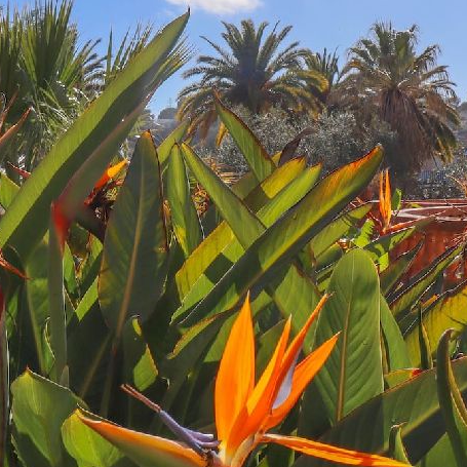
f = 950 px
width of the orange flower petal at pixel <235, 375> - 27 mm
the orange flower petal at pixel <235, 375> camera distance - 689 mm
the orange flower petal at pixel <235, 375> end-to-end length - 112 mm
